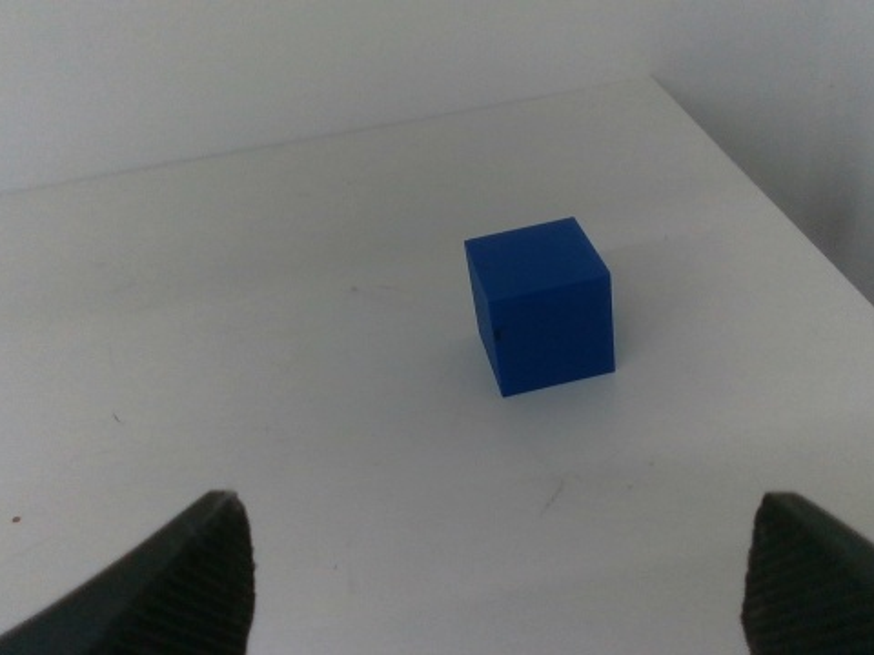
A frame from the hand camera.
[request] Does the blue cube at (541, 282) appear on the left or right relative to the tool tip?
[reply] Confirmed: right.
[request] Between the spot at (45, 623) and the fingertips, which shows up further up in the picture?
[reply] In the picture, the fingertips appear further up.
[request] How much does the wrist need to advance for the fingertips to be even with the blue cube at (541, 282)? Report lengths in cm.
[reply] Around 21 cm to go.
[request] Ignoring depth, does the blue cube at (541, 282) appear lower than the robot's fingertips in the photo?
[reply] No.
